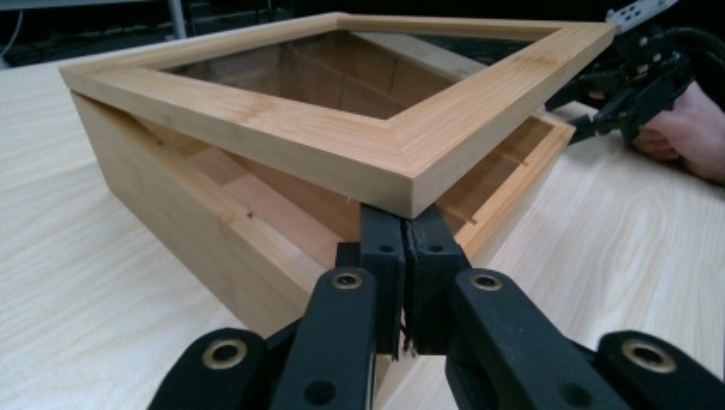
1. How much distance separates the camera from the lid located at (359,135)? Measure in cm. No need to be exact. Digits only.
10
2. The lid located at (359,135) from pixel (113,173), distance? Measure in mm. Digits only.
200
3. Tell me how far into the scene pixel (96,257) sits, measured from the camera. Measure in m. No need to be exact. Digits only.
0.21
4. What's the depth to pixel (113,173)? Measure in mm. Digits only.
228
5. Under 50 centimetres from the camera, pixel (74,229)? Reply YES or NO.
YES
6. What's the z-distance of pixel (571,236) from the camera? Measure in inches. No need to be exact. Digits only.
11
